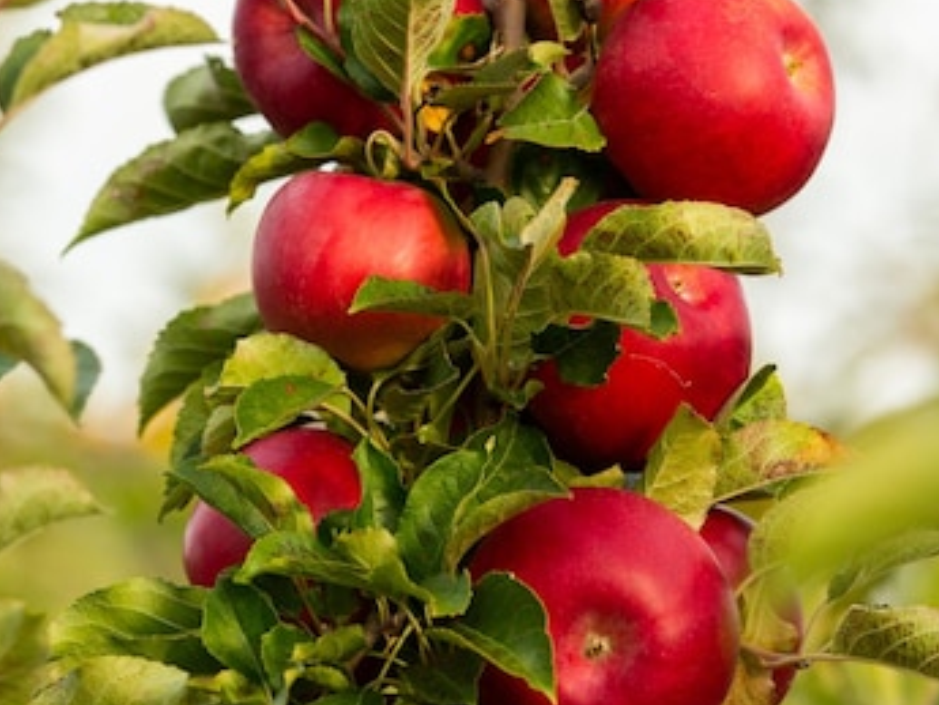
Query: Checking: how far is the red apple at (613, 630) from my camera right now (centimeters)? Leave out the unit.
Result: 83.6
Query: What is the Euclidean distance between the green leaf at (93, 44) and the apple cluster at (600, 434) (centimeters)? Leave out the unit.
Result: 18.3
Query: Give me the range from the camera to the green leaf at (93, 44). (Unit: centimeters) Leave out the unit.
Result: 84.3
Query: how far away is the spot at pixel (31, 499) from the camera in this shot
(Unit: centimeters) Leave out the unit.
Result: 78.4
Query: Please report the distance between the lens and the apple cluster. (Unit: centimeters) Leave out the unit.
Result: 87.8
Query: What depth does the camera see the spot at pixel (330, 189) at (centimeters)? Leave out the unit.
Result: 86.9
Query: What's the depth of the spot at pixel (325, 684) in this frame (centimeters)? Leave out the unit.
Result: 81.6
